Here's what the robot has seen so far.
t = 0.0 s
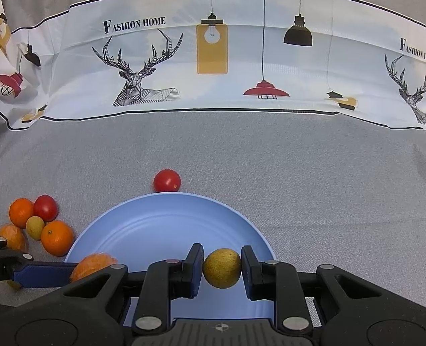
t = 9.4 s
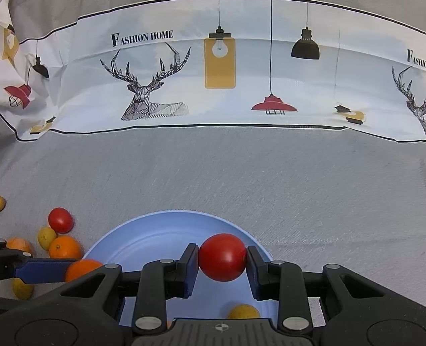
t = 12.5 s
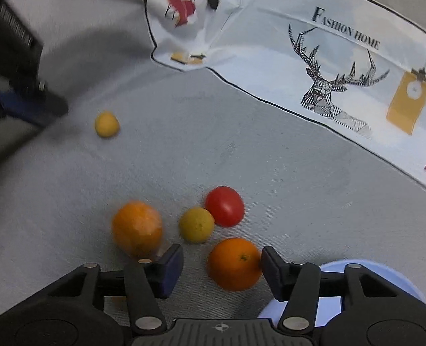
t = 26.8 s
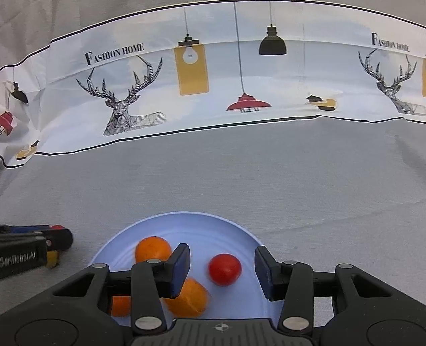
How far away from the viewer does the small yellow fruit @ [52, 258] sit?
249 millimetres

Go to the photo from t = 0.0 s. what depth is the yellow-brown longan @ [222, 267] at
125 millimetres

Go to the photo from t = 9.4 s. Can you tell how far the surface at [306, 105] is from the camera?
439 millimetres

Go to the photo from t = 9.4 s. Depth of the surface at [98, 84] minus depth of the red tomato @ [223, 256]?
371 millimetres

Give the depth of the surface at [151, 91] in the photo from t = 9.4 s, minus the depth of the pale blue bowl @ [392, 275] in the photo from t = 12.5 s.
327 millimetres

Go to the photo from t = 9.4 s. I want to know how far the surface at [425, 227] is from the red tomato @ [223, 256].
305 millimetres

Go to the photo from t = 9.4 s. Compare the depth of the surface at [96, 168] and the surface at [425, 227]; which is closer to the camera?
The surface at [425, 227]

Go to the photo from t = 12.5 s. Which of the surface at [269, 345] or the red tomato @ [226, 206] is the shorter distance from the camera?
The surface at [269, 345]

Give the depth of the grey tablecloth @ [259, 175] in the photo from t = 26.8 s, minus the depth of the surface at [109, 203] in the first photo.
52 millimetres

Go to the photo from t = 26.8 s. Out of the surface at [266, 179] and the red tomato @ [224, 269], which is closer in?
The red tomato @ [224, 269]

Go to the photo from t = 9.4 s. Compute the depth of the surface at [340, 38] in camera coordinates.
406 millimetres

